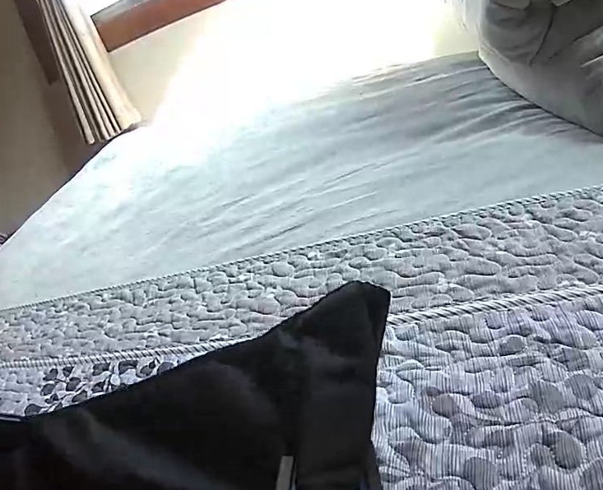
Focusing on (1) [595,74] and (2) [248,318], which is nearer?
(2) [248,318]

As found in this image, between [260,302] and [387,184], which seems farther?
[387,184]

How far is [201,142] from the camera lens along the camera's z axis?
1192 mm

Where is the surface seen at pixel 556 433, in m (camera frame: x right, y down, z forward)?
(0.140, 0.098, 0.237)

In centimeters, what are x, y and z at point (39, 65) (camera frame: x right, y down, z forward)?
(-120.5, -89.5, 203.6)

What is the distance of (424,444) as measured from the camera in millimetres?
268

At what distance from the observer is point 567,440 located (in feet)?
0.756

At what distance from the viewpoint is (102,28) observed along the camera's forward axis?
1963 mm

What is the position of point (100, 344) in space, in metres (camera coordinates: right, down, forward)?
(-0.226, 0.103, 0.527)

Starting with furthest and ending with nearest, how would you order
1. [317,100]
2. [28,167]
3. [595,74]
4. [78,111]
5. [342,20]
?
[28,167]
[78,111]
[342,20]
[317,100]
[595,74]

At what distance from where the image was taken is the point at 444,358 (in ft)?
1.075

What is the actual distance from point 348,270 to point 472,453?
0.821 ft

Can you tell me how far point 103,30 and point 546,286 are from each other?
216.6cm

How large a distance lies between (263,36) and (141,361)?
1622 millimetres

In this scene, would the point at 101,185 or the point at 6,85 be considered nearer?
the point at 101,185

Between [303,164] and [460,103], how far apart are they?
11.93 inches

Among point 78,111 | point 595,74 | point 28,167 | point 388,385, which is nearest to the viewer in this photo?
point 388,385

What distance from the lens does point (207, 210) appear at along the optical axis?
30.85 inches

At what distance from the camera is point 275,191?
755mm

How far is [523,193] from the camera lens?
0.490 m

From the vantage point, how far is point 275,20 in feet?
5.809

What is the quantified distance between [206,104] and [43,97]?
3.486 feet

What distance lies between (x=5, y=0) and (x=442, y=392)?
2.542 meters
